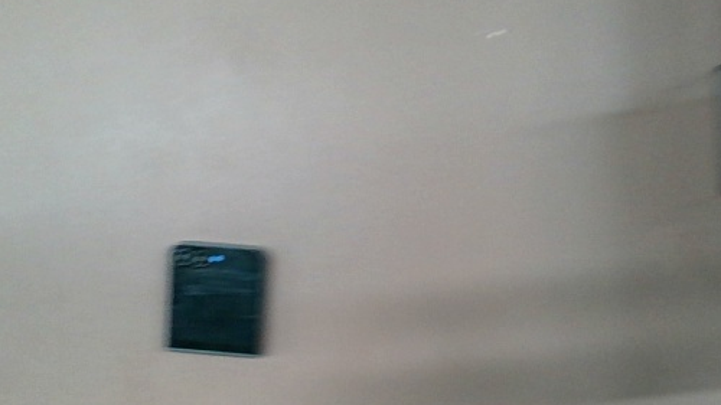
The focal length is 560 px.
Could you tell me whether the small black phone @ (217, 278) would fit into a gap 0.03 m wide? Reply YES or NO.
Answer: NO
